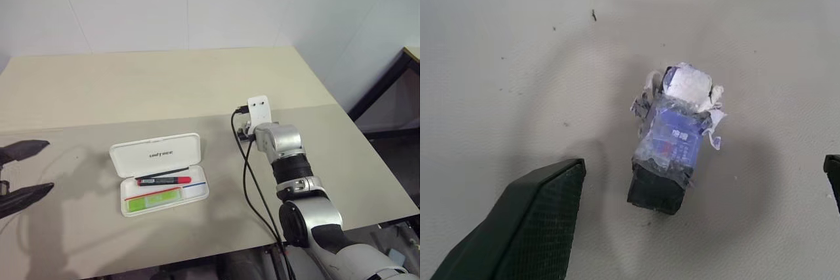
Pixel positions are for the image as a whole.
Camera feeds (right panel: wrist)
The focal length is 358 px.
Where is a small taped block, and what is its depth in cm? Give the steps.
Location: (671, 141)
Edge pixels: (659, 212), (687, 64)
Size in pixels = sqrt((687 - 659)**2 + (212 - 64)**2) = 151 px
Actual size ~ 4.4 cm
Distance from the camera = focal length * actual size / size in pixels = 358 * 4.4 / 151 = 10.4 cm
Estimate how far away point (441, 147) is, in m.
0.104
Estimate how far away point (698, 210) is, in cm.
11.0
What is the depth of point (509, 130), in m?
0.111
